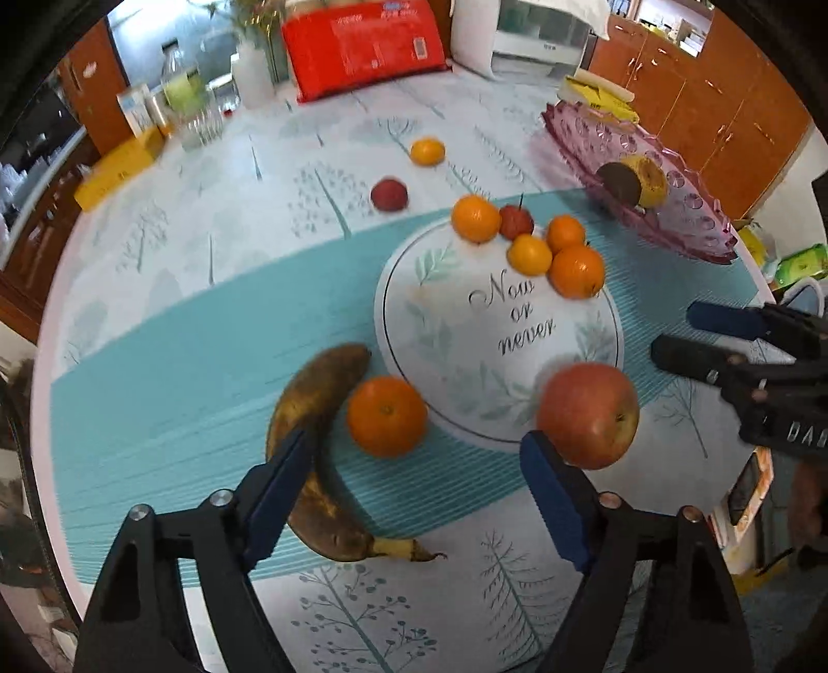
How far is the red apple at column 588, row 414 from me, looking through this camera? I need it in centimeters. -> 15 centimeters or so.
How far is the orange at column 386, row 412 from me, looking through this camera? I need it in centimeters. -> 16 centimeters or so.
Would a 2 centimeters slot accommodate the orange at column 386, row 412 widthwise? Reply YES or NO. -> NO
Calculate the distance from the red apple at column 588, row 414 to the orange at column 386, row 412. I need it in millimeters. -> roughly 107 millimeters
